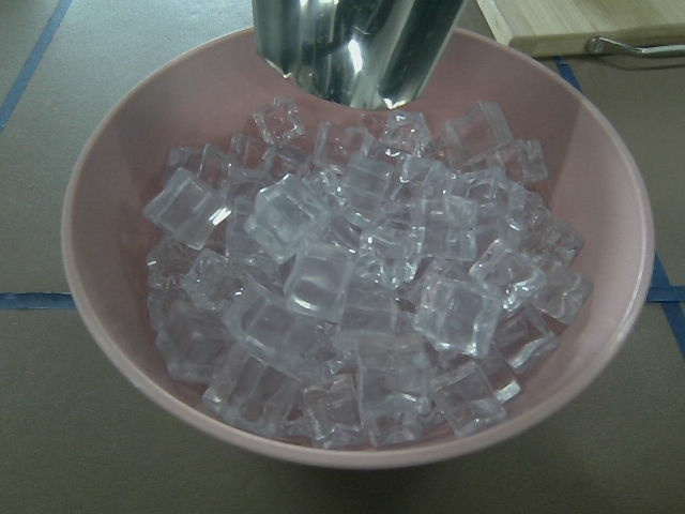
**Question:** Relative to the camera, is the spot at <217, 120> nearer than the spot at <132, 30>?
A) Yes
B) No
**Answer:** A

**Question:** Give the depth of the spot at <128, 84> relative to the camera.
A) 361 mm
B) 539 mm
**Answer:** A

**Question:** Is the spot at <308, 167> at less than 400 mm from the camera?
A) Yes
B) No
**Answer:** A

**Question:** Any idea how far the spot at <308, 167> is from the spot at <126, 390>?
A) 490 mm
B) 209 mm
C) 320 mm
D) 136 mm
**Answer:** D

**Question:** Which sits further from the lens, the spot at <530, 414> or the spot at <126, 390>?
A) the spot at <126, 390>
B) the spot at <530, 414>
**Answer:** A

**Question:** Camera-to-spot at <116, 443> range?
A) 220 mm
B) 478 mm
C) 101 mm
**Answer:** A

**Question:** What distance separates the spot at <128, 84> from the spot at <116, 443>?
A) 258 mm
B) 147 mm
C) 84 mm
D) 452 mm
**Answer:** A

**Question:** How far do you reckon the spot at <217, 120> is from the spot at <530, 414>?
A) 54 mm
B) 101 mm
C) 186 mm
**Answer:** C

